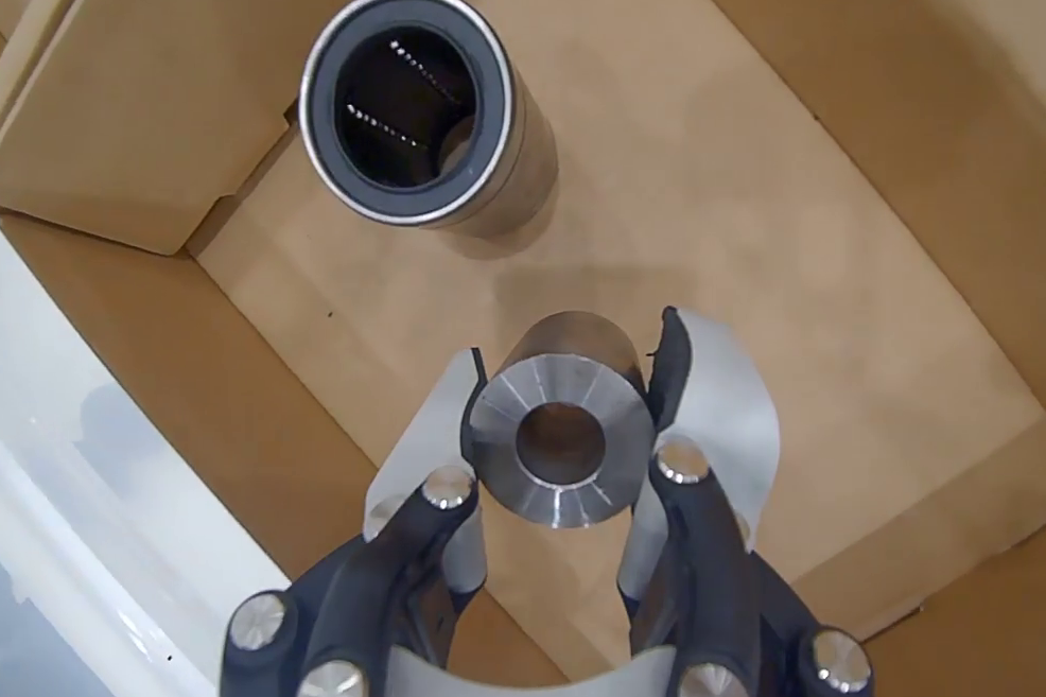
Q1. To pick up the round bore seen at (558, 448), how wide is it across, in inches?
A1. 0.7 inches

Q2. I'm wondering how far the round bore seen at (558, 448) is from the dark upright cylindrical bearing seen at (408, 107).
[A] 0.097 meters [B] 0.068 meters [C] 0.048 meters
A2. A

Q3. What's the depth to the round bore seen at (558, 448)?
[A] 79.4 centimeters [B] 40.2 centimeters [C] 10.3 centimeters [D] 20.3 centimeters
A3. C

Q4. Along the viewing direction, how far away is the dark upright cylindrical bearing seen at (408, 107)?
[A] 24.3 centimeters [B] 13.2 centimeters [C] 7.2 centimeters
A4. B

